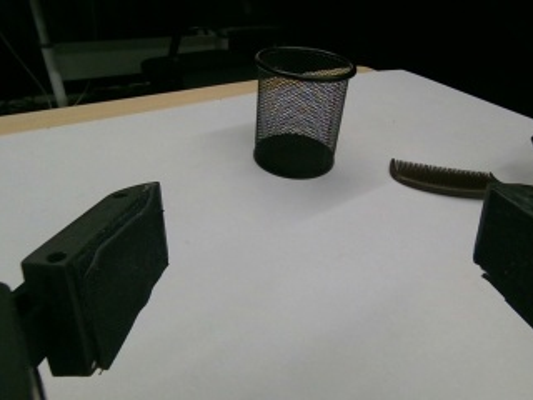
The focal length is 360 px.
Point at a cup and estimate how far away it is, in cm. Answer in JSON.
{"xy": [302, 154], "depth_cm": 33.0}
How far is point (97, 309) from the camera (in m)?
0.069
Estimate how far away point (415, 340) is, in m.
0.217
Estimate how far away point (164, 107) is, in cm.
48.8
